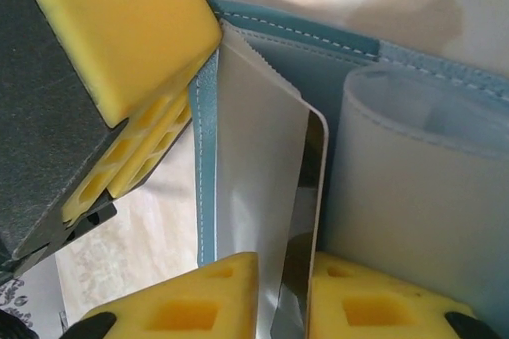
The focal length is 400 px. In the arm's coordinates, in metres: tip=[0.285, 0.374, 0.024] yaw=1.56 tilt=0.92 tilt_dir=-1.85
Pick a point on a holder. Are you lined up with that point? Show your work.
Holder: pixel (289, 43)
Where the gripper would land, going straight down: (288, 267)
Error right in the image ≈ -0.010 m
Error up in the image ≈ 0.053 m
Image right, in the arm's axes = (cos(yaw), sin(yaw)) = (cos(1.56), sin(1.56)) = (0.011, 1.000)
Image up, in the arm's axes = (-sin(yaw), cos(yaw)) = (-1.000, 0.011)
Move = error right × image right + error up × image up = -0.010 × (0.011, 1.000) + 0.053 × (-1.000, 0.011) = (-0.053, -0.009) m
Target = tip + move = (0.285, 0.374) + (-0.053, -0.009) = (0.232, 0.365) m
Length of the move = √((-0.053)² + (-0.009)²) = 0.054 m
Lined up (within 0.02 m)? 0.054 ≥ 0.02, so no
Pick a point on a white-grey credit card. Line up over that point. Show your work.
White-grey credit card: pixel (254, 168)
Where the gripper would land, going straight down: (288, 267)
Error right in the image ≈ -0.017 m
Error up in the image ≈ 0.020 m
Image right, in the arm's axes = (cos(yaw), sin(yaw)) = (cos(1.56), sin(1.56)) = (0.011, 1.000)
Image up, in the arm's axes = (-sin(yaw), cos(yaw)) = (-1.000, 0.011)
Move = error right × image right + error up × image up = -0.017 × (0.011, 1.000) + 0.020 × (-1.000, 0.011) = (-0.020, -0.017) m
Target = tip + move = (0.285, 0.374) + (-0.020, -0.017) = (0.265, 0.357) m
Length of the move = √((-0.020)² + (-0.017)²) = 0.026 m
Lined up before the move (within 0.02 m)? 0.026 ≥ 0.02, so no
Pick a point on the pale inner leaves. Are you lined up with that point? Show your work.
Pale inner leaves: pixel (439, 209)
Where the gripper would land, going straight down: (288, 267)
Error right in the image ≈ 0.033 m
Error up in the image ≈ 0.025 m
Image right, in the arm's axes = (cos(yaw), sin(yaw)) = (cos(1.56), sin(1.56)) = (0.011, 1.000)
Image up, in the arm's axes = (-sin(yaw), cos(yaw)) = (-1.000, 0.011)
Move = error right × image right + error up × image up = 0.033 × (0.011, 1.000) + 0.025 × (-1.000, 0.011) = (-0.025, 0.033) m
Target = tip + move = (0.285, 0.374) + (-0.025, 0.033) = (0.260, 0.407) m
Length of the move = √((-0.025)² + 0.033²) = 0.041 m
Lined up (within 0.02 m)? 0.041 ≥ 0.02, so no
